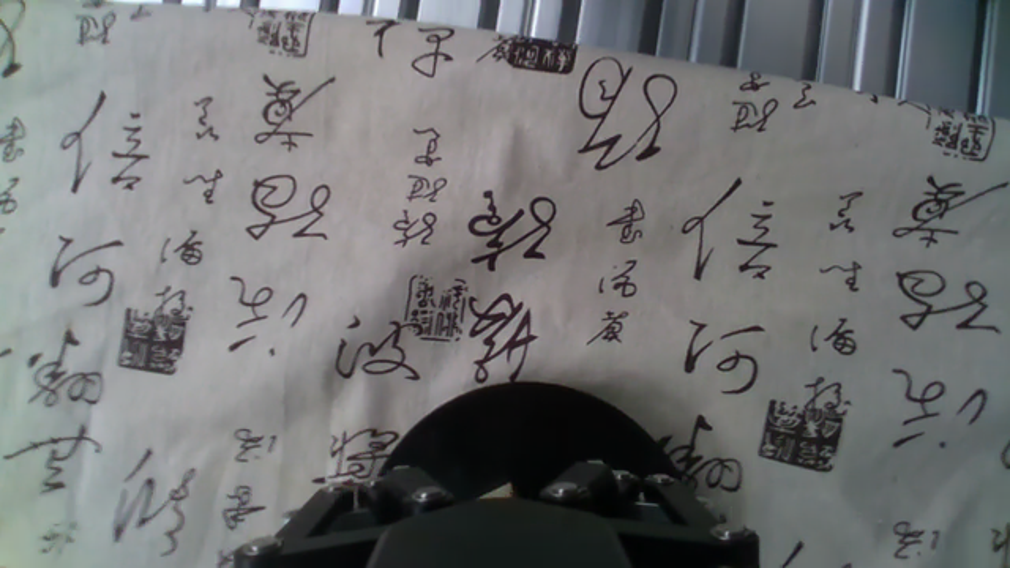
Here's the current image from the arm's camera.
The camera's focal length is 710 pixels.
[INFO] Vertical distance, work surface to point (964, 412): 0.0 cm
